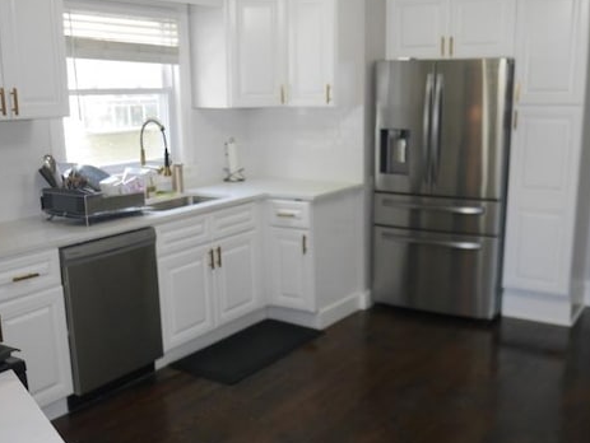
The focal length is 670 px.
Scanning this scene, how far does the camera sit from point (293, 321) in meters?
4.62

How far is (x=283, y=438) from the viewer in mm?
3117

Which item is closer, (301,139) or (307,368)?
(307,368)

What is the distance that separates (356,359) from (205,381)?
3.01ft

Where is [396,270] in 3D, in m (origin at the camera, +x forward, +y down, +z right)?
(4.83, 0.36, 0.74)

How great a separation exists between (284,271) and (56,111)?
1783 millimetres

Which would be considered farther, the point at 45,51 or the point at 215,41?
the point at 215,41

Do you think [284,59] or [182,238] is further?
[284,59]

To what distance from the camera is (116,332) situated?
3.48 metres

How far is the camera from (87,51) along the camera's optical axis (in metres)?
4.01

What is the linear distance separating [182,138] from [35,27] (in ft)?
4.92

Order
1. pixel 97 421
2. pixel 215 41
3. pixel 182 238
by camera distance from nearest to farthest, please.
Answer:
pixel 97 421, pixel 182 238, pixel 215 41

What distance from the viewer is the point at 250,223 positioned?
440 centimetres

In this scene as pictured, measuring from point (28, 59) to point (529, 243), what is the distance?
3.26 m

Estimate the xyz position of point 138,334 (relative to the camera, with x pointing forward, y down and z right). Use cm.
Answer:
(360, 61, -84)

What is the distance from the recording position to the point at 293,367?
12.8 feet

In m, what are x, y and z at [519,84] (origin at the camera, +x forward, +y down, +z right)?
(4.39, -0.90, 1.47)

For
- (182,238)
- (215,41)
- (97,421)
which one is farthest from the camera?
(215,41)

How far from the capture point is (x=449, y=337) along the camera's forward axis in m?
4.35

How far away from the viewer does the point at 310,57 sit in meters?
4.53

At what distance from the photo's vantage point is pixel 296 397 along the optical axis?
11.6 ft

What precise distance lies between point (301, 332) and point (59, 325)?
1.71m

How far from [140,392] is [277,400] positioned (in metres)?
0.74
